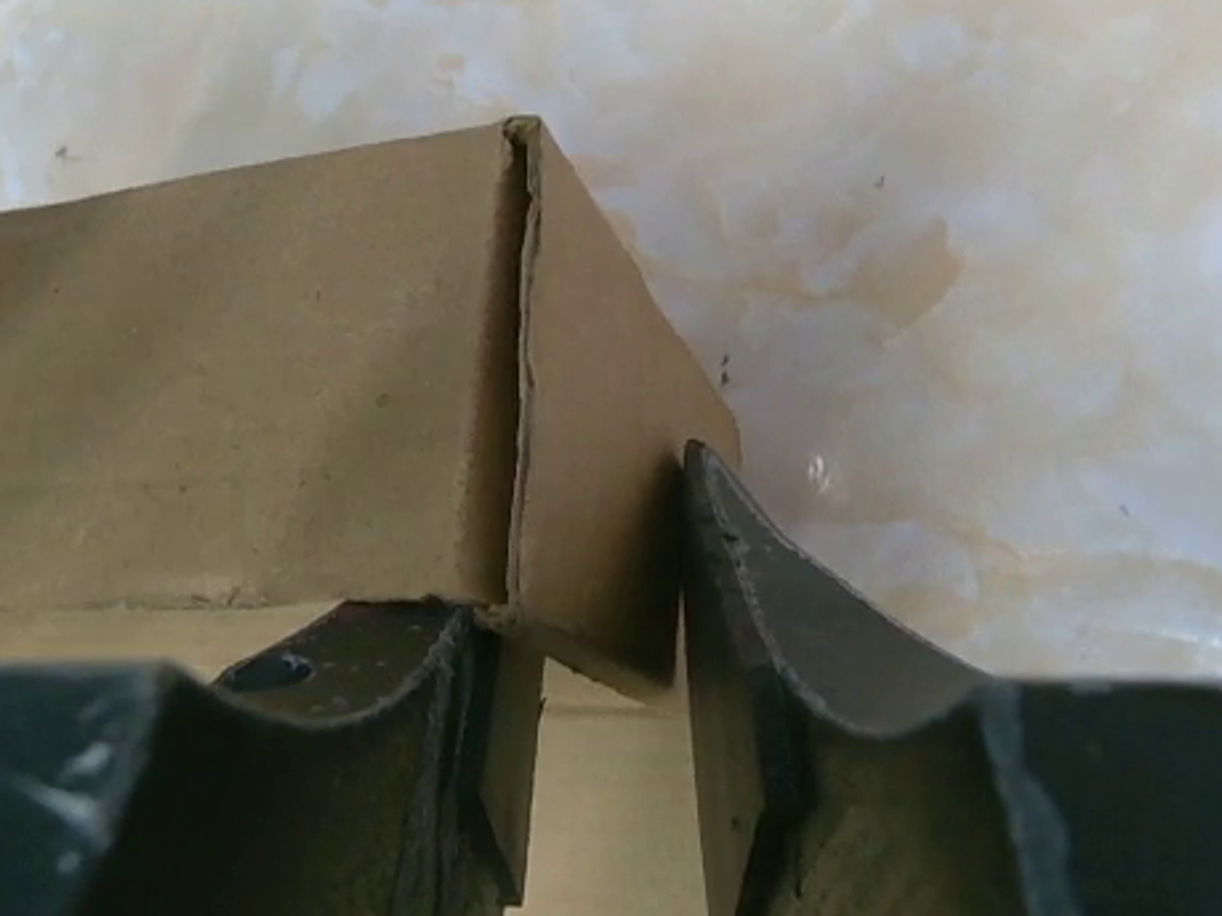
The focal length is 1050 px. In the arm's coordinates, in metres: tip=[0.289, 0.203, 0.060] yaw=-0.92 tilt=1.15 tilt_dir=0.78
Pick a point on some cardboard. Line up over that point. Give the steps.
Cardboard: at (387, 371)
Going straight down, the gripper lands at: (618, 475)
Offset right in the picture ≈ -0.008 m
Offset up in the picture ≈ 0.004 m
Picture right, in the arm's axes = (cos(yaw), sin(yaw)) = (cos(-0.92), sin(-0.92)) = (0.606, -0.796)
Picture up, in the arm's axes = (-sin(yaw), cos(yaw)) = (0.796, 0.606)
Move = offset right × picture right + offset up × picture up = -0.008 × (0.606, -0.796) + 0.004 × (0.796, 0.606) = (-0.002, 0.009) m
Goal = tip + move = (0.289, 0.203) + (-0.002, 0.009) = (0.287, 0.212) m
Distance to move = √((-0.002)² + 0.009²) = 0.009 m
Lined up before the move (within 0.02 m)? 0.009 < 0.02, so yes
